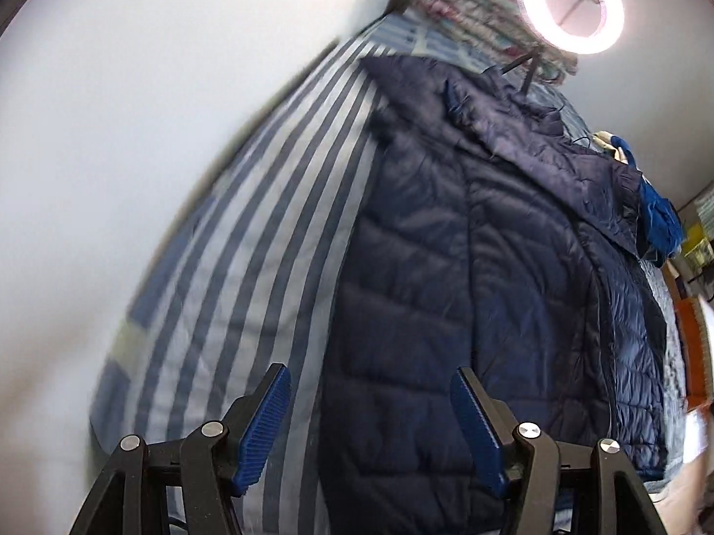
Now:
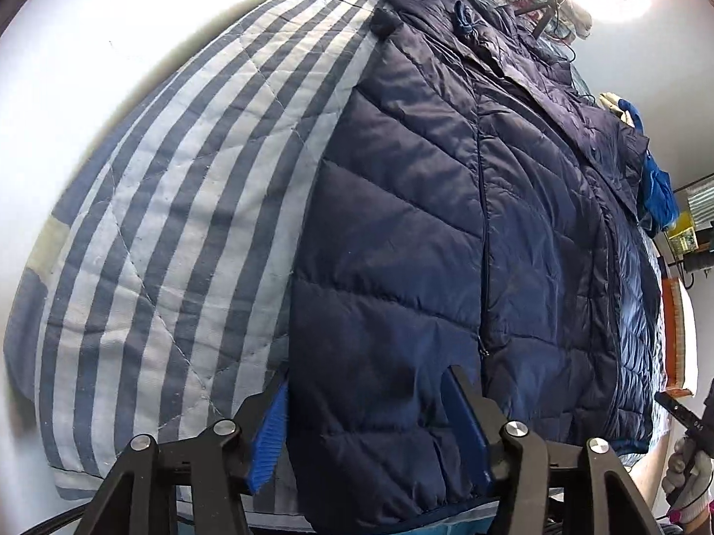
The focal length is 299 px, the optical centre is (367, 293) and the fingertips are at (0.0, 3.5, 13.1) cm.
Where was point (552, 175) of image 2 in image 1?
[540, 247]
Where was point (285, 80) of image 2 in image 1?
[302, 206]
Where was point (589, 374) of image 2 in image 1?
[583, 420]
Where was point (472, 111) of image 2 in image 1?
[463, 204]
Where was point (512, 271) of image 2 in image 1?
[500, 345]
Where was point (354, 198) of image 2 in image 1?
[364, 310]
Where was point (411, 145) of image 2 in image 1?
[408, 255]
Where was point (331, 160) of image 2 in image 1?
[345, 281]
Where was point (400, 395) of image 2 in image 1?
[403, 451]
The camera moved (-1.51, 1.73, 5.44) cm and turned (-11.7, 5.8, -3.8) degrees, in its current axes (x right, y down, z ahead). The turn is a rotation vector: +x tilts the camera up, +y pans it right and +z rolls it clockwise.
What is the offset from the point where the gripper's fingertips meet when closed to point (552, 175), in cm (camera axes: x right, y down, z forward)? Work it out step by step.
Same point in image 1: (540, 247)
Lens distortion: too large to triangulate
Depth by eye ≈ 23.5 cm
Right of the camera ≈ 18.1 cm
Down from the camera ≈ -11.6 cm
From the fingertips = (right, down, depth) - fingertips = (18.1, -11.6, 23.5) - (0.0, 3.5, 13.1) = (18.1, -15.1, 10.4) cm
If I closed now, would that point be between the fingertips? no
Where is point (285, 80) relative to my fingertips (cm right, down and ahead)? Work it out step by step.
Same point in image 1: (302, 206)
Lens distortion: too large to triangulate
Depth by eye ≈ 15.3 cm
Right of the camera ≈ -5.4 cm
Down from the camera ≈ -13.9 cm
From the fingertips = (right, down, depth) - fingertips = (-5.4, -13.9, 15.3) - (0.0, 3.5, 13.1) = (-5.4, -17.4, 2.2) cm
If I closed now, would that point be between the fingertips? no
